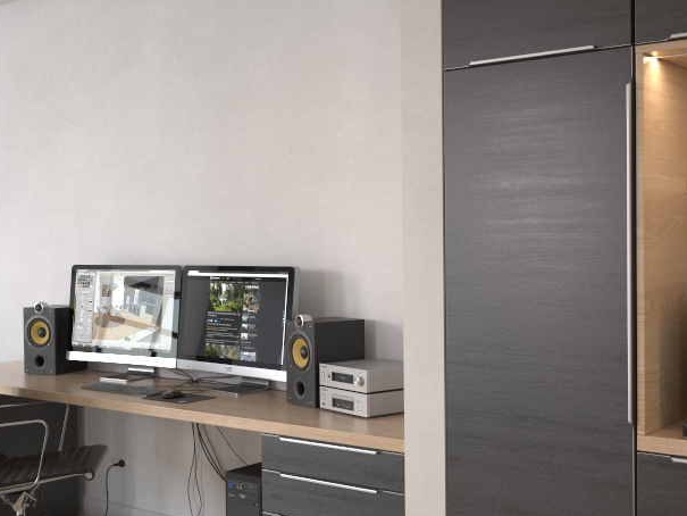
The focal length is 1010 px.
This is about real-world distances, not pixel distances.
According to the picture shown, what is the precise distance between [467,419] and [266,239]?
62.3 inches

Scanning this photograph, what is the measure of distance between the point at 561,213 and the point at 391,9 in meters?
1.43

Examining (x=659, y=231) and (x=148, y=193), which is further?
(x=148, y=193)

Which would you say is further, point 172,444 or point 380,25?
point 172,444

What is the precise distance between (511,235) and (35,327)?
2844 millimetres

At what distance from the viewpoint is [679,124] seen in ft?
9.57

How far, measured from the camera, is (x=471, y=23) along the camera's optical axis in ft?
9.89

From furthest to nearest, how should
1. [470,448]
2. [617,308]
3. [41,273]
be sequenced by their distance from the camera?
[41,273] > [470,448] > [617,308]

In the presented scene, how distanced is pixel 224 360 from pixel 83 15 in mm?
2011

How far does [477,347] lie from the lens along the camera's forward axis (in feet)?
9.92

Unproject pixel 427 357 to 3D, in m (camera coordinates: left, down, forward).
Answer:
(-0.26, 0.31, 3.13)

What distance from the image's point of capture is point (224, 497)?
4534mm

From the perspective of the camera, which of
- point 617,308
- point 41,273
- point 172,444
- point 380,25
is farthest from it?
point 41,273

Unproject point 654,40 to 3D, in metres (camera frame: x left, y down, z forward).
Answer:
(-0.82, -0.58, 2.67)

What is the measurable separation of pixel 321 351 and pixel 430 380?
793 mm

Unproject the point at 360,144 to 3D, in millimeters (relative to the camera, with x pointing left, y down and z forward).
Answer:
(-68, -451, 4025)

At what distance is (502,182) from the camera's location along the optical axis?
296 centimetres

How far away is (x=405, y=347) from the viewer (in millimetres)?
3180

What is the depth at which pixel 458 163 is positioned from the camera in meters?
3.05

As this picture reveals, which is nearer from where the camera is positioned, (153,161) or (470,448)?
(470,448)

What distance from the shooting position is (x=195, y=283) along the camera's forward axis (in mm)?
4459

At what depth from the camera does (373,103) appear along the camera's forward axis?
3.98 m

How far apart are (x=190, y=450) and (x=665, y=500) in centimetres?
254
